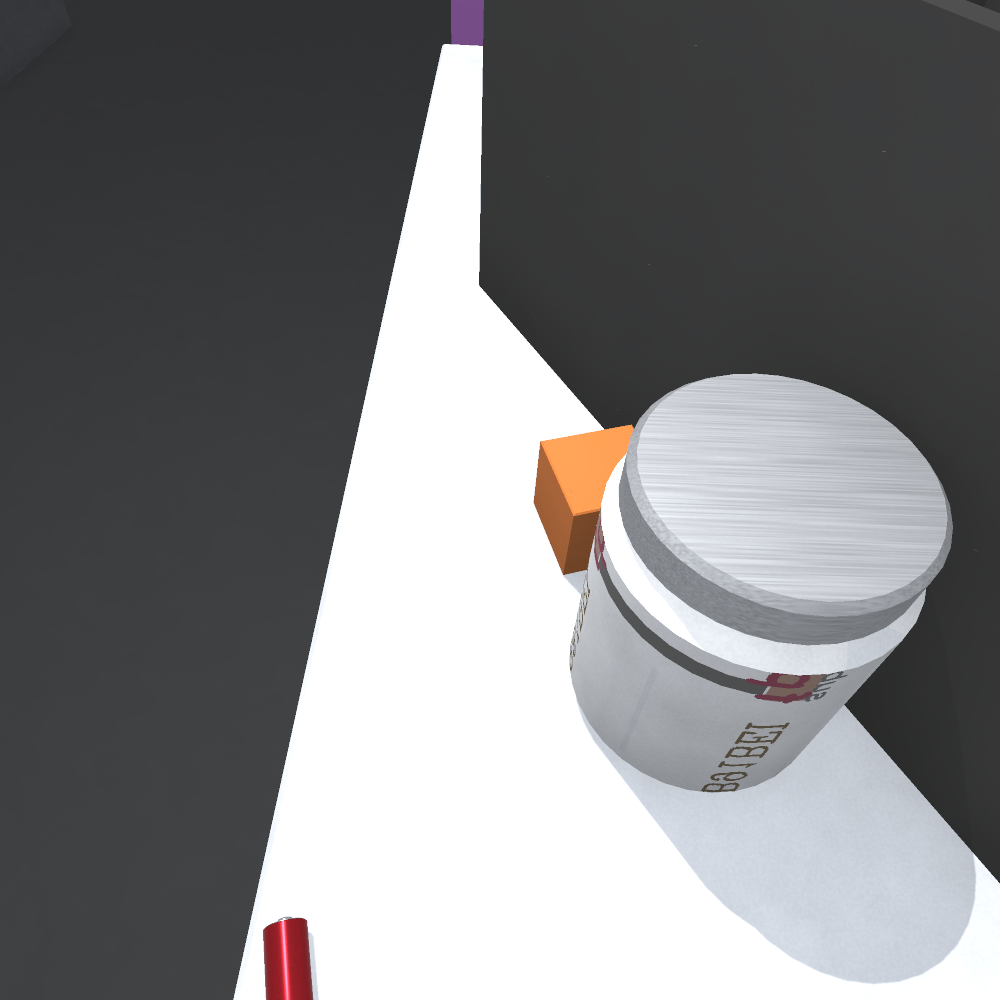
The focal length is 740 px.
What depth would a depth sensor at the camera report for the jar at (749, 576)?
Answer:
14.4 centimetres.
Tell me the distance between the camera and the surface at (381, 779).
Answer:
It's about 21.1 centimetres away.
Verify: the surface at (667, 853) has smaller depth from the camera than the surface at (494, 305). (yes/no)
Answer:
Yes.
